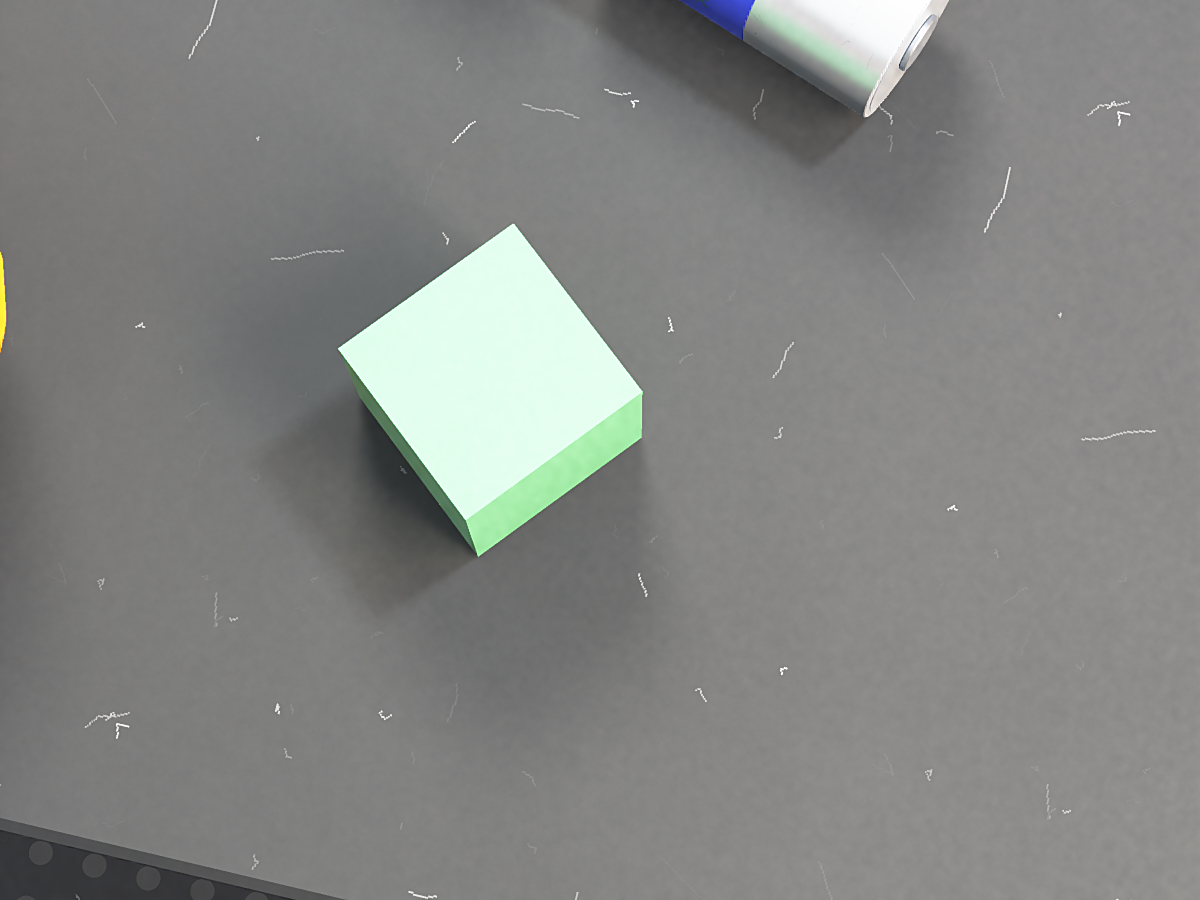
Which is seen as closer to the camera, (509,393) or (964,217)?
(509,393)

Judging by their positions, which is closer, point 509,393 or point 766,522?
point 509,393

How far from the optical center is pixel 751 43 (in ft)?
1.602

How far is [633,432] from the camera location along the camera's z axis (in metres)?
0.479

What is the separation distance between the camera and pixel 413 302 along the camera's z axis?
456 mm

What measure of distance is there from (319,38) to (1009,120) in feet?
0.427

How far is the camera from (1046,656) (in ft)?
1.573

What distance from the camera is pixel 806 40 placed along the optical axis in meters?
0.477

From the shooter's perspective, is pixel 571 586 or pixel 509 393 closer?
pixel 509 393

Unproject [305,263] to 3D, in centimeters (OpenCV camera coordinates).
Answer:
(-5.4, -3.4, 49.6)

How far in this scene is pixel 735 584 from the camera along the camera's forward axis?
48.3cm

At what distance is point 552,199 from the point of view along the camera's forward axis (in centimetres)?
49.8

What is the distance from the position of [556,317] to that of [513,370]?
0.038 ft

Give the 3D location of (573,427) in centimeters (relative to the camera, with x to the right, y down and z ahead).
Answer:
(-0.4, -0.4, 45.1)

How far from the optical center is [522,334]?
455 mm

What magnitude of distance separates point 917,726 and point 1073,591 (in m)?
0.037

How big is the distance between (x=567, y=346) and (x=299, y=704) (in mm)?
83

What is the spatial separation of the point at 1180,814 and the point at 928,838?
45mm

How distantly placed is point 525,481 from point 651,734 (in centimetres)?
5.6

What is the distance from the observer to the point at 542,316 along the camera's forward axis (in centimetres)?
45.5

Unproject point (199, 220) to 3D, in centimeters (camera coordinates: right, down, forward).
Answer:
(-7.4, -4.3, 49.8)
